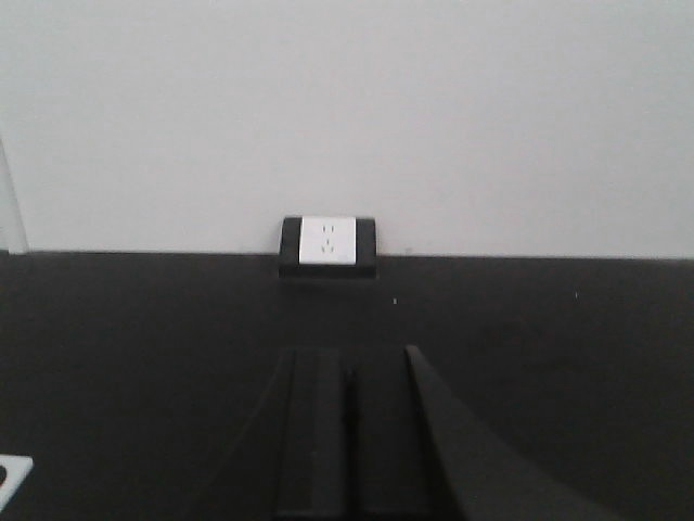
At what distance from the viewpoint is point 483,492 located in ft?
0.225

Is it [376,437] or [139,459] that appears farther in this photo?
[139,459]

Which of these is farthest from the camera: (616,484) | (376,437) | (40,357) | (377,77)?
(377,77)

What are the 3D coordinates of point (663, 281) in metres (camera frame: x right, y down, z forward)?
(0.471, 0.060, 0.814)

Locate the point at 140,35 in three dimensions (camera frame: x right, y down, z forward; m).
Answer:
(-0.288, -0.286, 0.753)

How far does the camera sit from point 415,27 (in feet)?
2.451

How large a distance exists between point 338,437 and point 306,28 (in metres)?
0.740

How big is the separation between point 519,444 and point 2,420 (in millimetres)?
506

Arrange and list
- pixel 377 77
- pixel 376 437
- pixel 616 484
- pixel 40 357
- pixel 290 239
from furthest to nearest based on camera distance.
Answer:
pixel 290 239, pixel 377 77, pixel 40 357, pixel 616 484, pixel 376 437

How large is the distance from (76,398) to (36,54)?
0.496 m

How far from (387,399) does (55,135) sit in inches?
33.86

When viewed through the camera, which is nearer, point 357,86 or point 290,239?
point 357,86

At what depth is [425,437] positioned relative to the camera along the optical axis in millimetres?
86

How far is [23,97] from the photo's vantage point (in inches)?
31.03

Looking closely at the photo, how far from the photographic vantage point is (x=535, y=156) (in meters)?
0.821

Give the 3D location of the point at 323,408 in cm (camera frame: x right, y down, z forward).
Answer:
(-0.4, 2.9, 9.5)

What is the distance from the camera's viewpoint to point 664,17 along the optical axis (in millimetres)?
740

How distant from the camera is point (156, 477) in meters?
0.477

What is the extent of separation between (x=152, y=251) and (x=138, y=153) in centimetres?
16.5

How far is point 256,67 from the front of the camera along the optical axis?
2.526 ft

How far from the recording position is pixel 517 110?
0.792 metres

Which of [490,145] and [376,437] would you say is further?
[490,145]

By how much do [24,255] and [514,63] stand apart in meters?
0.808
